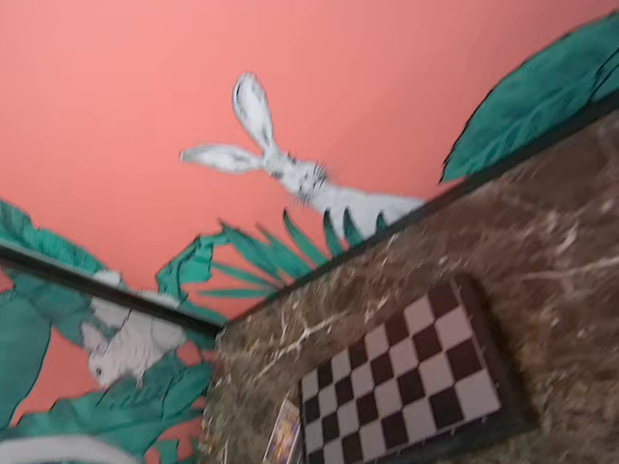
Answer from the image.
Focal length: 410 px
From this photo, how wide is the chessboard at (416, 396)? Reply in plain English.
Edge to edge, the chessboard at (416, 396) spans 14.5 cm.
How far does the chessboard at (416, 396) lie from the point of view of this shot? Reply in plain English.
The chessboard at (416, 396) appears at a camera distance of 40.9 cm.
